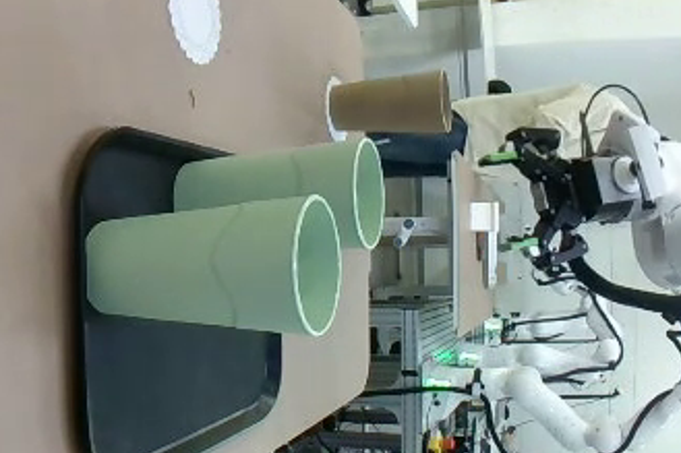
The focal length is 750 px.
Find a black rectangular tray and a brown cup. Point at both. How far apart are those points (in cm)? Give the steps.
Black rectangular tray: at (172, 387), depth ~ 61.9 cm
Brown cup: at (412, 102), depth ~ 95.6 cm
Gap in the image plane ~ 42.0 cm
Depth gap = 95.6 - 61.9 = 33.7 cm
Total distance = sqrt(gap in the image plane**2 + depth gap**2) = sqrt(42.0**2 + 33.7**2) = 53.8 cm
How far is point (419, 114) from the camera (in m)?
0.959
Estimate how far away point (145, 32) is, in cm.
56.1
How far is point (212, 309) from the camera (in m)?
0.456
